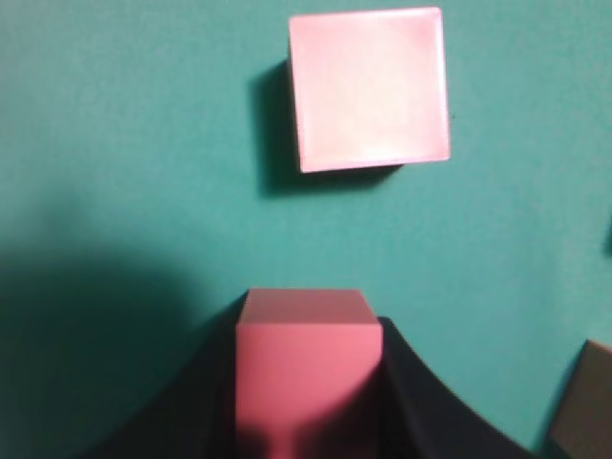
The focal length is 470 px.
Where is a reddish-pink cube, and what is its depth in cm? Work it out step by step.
Position in the image: (368, 74)
Edges: (293, 94), (446, 84)
Size in pixels = sqrt((446 - 293)^2 + (94 - 84)^2) = 153 px
True size: about 3.1 cm
Distance = focal length * true size / size in pixels = 470 * 3.1 / 153 = 9.5 cm
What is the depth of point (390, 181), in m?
0.127
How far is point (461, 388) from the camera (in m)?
0.134
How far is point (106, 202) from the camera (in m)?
0.124
